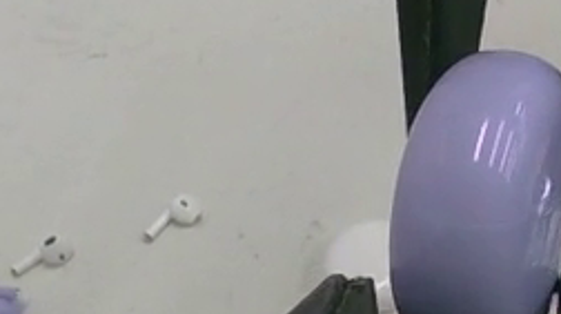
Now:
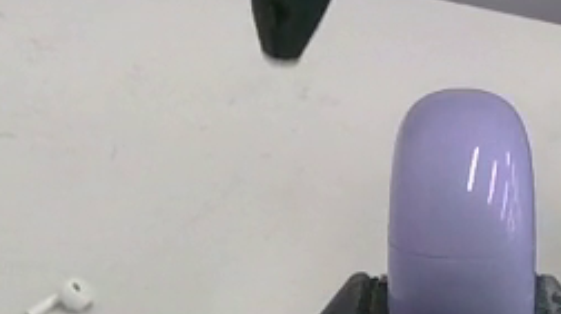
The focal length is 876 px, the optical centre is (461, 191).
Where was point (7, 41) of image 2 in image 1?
out of view
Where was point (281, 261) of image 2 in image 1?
[369, 149]
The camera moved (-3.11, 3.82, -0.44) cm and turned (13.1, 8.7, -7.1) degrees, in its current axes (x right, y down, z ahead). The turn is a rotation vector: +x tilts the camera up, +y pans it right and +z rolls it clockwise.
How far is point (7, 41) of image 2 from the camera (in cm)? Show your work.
Same point in image 1: out of view, so can't triangulate
Depth ≈ 60.6 cm
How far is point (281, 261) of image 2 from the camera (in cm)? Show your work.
Same point in image 1: (369, 149)
Lens distortion: small
Corrected for the turn = (369, 149) rotated by (-13.1, -8.7, 7.1) degrees = (222, 332)
Disparity in y = 332 − 261 = 71 px
Pixels from centre = 332 − 191 = 141 px
Depth = (focal length × move down − pixels from centre × move ahead) / disparity = (876 × 3.82 − 141 × (-0.44)) / 71 = (3346.32 − (-62.04)) / 71 = 3408.36 / 71 = 48.0 cm
